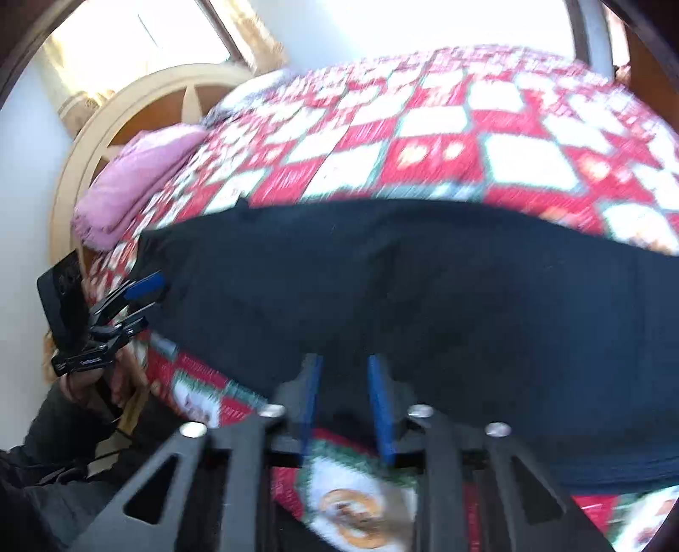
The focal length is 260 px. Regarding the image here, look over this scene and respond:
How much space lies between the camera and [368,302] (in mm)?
145

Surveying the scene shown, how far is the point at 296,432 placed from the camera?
69 mm

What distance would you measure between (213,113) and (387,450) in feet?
5.245

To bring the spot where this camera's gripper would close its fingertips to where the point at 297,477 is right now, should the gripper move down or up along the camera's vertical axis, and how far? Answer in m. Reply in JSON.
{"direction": "down", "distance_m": 0.083}

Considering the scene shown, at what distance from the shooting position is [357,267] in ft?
0.514

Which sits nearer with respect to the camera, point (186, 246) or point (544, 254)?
point (544, 254)

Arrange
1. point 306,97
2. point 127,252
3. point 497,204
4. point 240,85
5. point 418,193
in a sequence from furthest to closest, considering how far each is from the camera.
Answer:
1. point 240,85
2. point 306,97
3. point 127,252
4. point 418,193
5. point 497,204

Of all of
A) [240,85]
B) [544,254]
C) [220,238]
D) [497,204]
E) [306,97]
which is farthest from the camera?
[240,85]

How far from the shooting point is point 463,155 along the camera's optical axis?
0.193 metres

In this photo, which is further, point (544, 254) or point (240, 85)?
point (240, 85)

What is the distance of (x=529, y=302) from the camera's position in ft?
0.345

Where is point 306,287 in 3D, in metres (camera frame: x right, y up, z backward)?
(-0.023, 0.003, -0.169)

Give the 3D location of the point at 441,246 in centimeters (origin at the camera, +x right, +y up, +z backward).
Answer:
(5.7, 2.6, -13.9)

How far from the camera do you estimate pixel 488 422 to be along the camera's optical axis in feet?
0.303

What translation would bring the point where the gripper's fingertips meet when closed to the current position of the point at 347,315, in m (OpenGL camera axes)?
(0.002, 0.023, -0.018)

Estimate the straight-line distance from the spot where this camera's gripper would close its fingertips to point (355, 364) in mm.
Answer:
8

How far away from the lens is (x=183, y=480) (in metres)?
0.042

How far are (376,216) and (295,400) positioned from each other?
0.407 ft

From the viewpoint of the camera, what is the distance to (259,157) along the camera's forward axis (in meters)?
0.377

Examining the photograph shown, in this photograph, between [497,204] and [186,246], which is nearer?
[497,204]

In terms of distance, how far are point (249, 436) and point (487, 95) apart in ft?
1.552

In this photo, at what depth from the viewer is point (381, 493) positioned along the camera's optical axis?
0.353 feet

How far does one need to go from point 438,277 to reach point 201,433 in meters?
0.128

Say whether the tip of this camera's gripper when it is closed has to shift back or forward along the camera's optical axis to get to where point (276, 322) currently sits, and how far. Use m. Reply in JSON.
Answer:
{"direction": "forward", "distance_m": 0.040}

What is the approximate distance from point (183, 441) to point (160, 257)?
329 millimetres

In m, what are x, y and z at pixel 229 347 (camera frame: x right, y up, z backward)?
(-0.084, -0.041, -0.181)

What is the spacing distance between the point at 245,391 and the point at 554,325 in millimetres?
201
